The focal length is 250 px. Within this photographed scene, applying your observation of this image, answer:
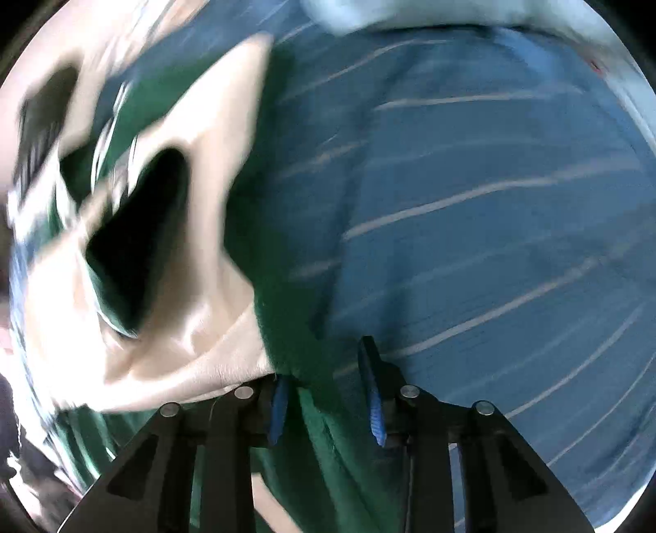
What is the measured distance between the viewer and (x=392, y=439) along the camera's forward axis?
0.205 feet

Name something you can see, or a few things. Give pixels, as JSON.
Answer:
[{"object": "cream sleeve", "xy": [184, 349]}, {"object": "green garment", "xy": [283, 328]}, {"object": "blue sheet", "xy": [471, 245]}]

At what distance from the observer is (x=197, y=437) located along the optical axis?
0.058 meters

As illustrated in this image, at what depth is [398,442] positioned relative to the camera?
0.204 ft
